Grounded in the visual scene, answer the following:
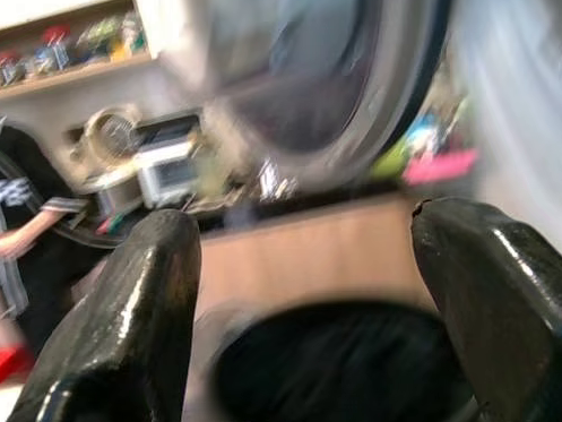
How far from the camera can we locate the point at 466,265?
3.07 inches

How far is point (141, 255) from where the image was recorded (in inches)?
2.86

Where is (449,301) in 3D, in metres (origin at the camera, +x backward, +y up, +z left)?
(-0.086, -0.017, -0.032)

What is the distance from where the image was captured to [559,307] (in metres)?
0.061

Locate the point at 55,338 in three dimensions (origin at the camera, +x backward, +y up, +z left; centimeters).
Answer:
(-6.2, -1.8, 3.1)

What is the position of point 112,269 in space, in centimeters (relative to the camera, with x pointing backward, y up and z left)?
(-7.1, -0.9, 2.7)

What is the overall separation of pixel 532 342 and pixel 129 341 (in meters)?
0.054

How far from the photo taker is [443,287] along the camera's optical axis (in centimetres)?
8.7

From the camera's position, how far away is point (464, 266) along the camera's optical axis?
0.257 feet

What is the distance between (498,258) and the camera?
0.230 ft

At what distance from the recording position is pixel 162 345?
0.064 m

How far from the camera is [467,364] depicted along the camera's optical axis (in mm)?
80

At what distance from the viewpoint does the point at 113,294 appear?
2.56 inches
